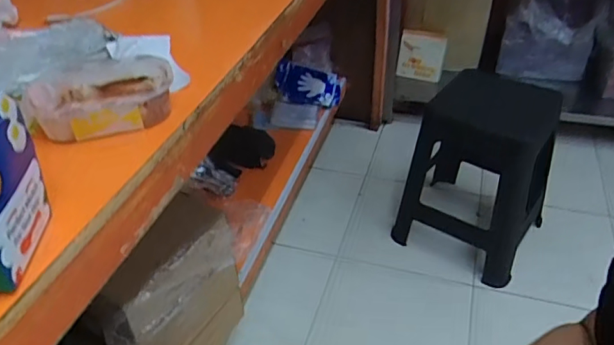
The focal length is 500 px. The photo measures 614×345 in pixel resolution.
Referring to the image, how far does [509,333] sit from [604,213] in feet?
1.671

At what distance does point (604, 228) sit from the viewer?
1.544 metres

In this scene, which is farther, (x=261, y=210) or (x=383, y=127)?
(x=383, y=127)

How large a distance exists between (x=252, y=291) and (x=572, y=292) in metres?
0.881

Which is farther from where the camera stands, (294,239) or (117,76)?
(294,239)

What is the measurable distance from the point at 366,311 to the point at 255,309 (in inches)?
12.32

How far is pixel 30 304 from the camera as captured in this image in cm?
38.4

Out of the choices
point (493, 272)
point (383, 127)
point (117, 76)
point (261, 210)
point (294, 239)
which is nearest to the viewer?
point (117, 76)

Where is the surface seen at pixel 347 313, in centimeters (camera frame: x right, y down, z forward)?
(11.2, 39.2, 140.2)

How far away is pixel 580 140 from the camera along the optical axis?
5.225 feet

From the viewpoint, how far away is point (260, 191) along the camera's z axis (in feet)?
5.295

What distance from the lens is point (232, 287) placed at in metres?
1.025

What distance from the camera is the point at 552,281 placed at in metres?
1.394

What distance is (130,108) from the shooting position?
20.59 inches

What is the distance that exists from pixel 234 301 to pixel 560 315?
91.8 cm

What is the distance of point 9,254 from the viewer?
35.4 cm

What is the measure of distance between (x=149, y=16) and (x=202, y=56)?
18.1cm

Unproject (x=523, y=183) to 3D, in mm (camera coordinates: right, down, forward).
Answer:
(554, 27, 1291)

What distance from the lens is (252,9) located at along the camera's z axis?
1.094 m

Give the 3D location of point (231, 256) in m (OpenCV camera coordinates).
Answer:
(-0.147, 0.163, 0.980)

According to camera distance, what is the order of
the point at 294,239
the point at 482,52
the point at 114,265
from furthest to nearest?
the point at 482,52, the point at 294,239, the point at 114,265

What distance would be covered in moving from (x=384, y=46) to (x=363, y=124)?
0.311 m

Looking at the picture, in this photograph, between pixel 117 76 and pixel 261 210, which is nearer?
pixel 117 76
